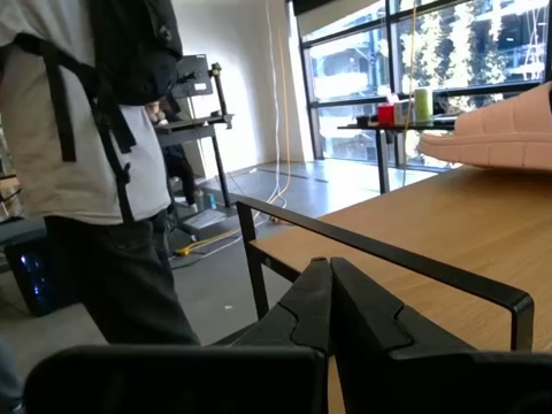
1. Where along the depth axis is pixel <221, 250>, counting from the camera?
Approximately 2.67 m
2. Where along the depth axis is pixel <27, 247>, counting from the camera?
Approximately 2.00 m
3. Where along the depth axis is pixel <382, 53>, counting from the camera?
Approximately 3.55 m
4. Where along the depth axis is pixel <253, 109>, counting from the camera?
Approximately 4.49 m
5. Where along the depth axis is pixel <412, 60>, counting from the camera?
Approximately 3.40 m
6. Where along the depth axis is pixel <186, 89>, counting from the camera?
Approximately 2.81 m
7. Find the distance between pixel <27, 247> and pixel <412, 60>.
Approximately 3.33 m
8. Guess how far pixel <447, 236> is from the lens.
Approximately 0.24 m
